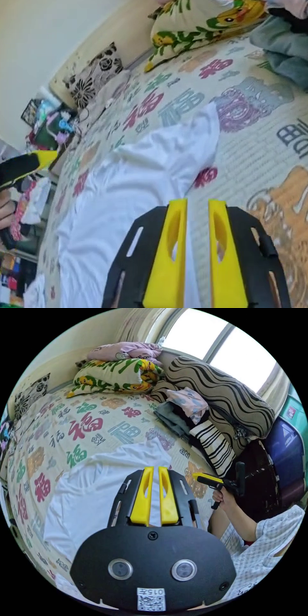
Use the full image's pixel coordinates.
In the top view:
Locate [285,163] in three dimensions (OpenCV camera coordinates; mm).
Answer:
(179, 4, 201)

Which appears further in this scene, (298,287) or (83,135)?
(83,135)

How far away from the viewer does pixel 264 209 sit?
0.18 metres

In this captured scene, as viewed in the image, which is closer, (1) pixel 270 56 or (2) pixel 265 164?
(2) pixel 265 164

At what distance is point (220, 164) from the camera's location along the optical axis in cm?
28.1

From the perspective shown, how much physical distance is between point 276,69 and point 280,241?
333 millimetres

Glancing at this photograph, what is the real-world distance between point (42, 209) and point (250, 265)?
1.71 m

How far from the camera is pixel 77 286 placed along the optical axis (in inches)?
14.48

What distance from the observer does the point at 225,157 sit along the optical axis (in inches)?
11.18

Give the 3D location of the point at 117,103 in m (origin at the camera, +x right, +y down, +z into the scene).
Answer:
(-0.256, -0.343, 1.226)

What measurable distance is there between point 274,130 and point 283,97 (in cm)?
9.7

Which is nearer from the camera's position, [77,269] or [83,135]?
[77,269]

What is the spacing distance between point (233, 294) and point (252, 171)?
21.9 cm

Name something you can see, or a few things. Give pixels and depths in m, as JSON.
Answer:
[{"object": "shirt", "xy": [122, 194], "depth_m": 0.435}]

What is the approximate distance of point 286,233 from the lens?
146 mm

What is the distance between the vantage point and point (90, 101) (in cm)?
175.3

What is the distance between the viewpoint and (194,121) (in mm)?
414

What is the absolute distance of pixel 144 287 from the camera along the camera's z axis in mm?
57
